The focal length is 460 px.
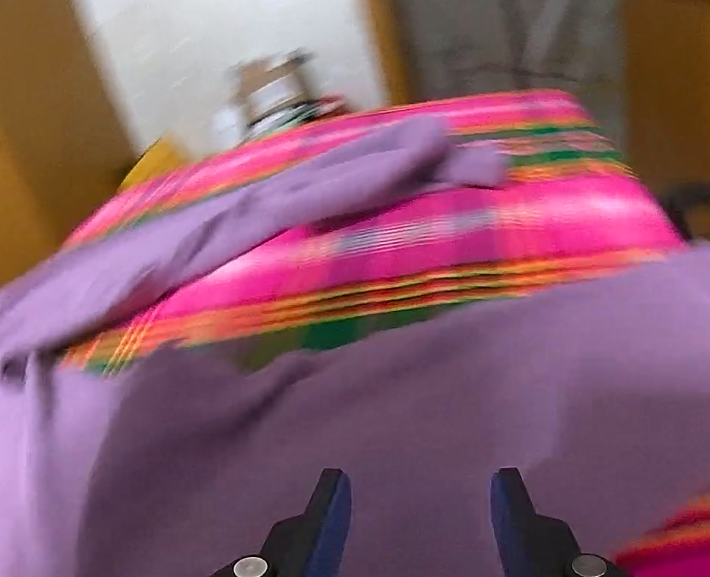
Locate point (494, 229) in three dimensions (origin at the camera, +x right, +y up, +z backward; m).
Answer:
(0.086, 0.039, -0.276)

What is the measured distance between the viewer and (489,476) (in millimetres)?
147

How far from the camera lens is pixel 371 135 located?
360mm

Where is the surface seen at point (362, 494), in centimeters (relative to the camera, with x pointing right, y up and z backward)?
(0.1, -7.5, -15.5)

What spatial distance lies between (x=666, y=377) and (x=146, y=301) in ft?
1.138

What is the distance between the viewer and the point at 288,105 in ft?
4.294

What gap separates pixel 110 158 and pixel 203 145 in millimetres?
360

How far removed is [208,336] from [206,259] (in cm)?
9.1

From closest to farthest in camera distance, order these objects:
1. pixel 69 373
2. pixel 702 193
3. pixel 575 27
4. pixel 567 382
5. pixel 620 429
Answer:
1. pixel 620 429
2. pixel 567 382
3. pixel 69 373
4. pixel 702 193
5. pixel 575 27

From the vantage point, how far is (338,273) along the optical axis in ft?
0.951

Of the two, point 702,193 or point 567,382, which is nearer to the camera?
point 567,382

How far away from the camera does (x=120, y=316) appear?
33.1 centimetres

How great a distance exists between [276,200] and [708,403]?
29.8 centimetres

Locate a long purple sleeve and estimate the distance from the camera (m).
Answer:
[280, 203], 0.325 m

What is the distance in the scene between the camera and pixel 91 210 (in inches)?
53.54

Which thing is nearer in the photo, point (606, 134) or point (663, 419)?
point (663, 419)

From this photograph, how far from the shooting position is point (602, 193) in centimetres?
27.8

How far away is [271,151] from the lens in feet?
1.917
